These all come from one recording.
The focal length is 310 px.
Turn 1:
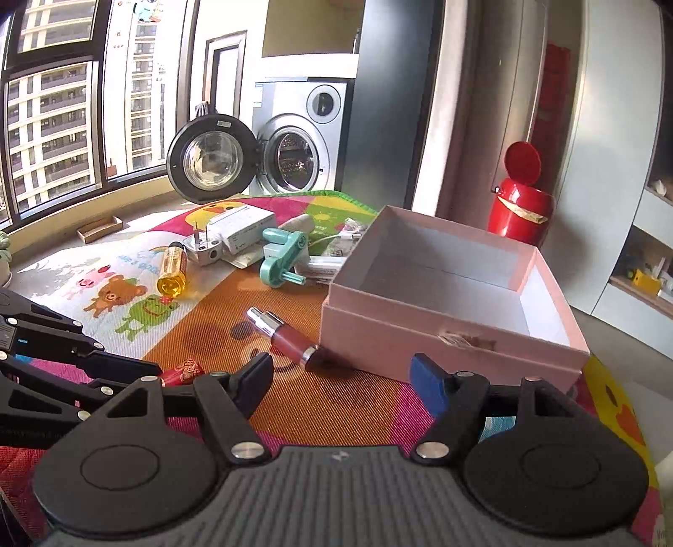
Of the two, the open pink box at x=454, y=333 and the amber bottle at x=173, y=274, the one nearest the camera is the open pink box.
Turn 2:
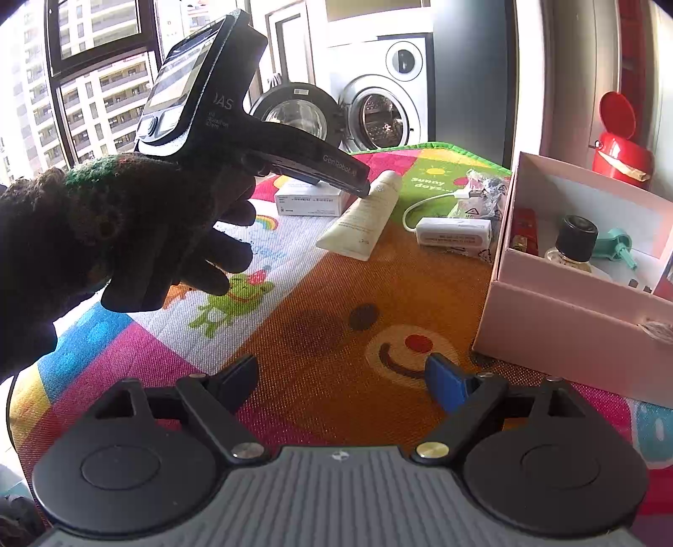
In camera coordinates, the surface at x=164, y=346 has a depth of 19.0 centimeters.
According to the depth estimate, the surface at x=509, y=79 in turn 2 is 82.0 centimeters from the camera.
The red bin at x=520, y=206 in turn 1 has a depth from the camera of 100.5 centimeters.
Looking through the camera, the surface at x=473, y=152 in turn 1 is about 121.8 centimeters away.
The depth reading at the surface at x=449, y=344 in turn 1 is 19.6 centimeters.
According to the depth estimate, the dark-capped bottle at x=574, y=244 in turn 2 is 11.8 centimeters from the camera.
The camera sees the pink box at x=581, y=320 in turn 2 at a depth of 11.6 centimeters.
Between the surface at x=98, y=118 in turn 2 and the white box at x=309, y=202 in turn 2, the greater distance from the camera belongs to the surface at x=98, y=118 in turn 2.
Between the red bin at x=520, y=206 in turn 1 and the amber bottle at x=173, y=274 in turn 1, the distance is 114.1 centimeters.
